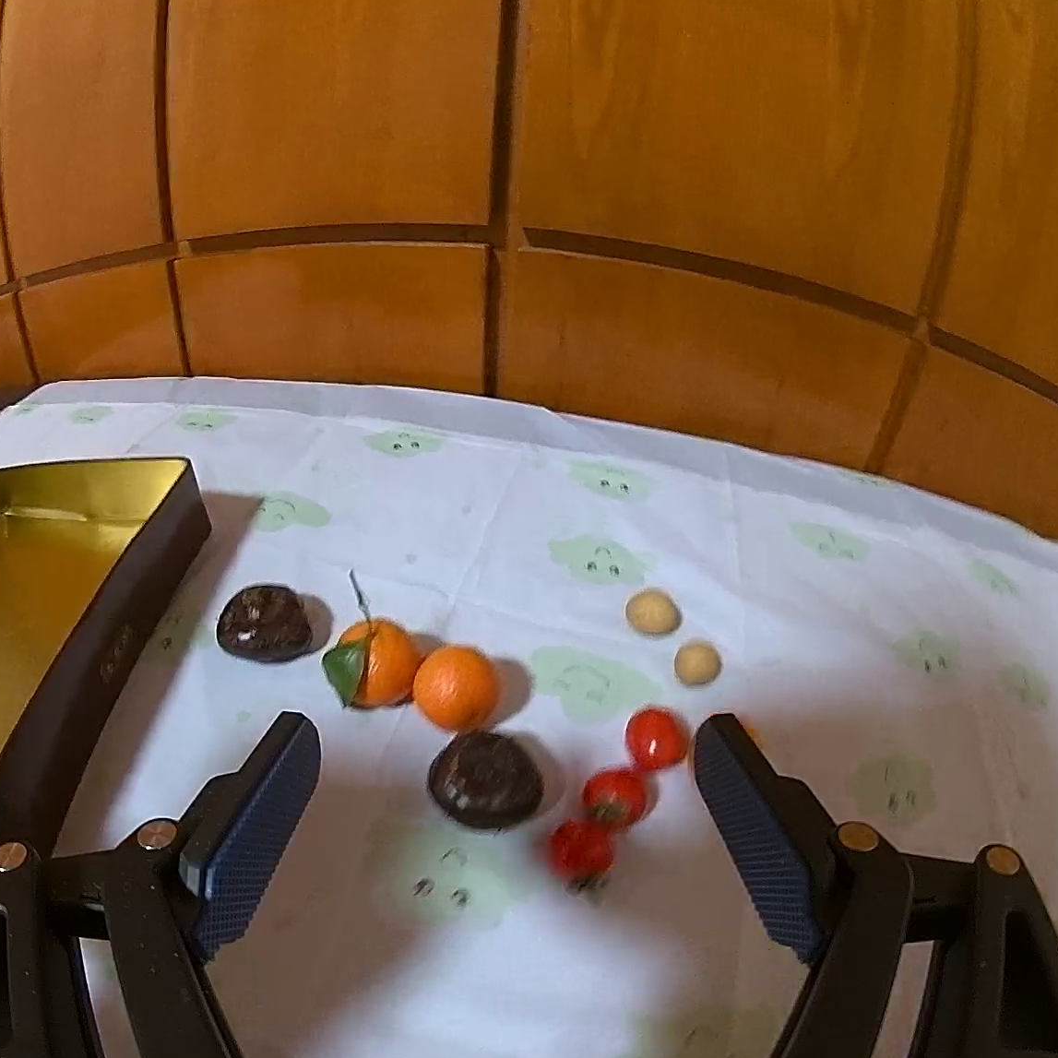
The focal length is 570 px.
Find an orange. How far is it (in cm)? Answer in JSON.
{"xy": [458, 676], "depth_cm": 23.9}
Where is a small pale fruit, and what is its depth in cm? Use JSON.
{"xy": [653, 614], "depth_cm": 30.3}
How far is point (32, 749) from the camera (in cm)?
17.9
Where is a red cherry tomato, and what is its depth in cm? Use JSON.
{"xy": [658, 739], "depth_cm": 23.6}
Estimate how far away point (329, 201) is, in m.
0.425
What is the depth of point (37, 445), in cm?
40.8
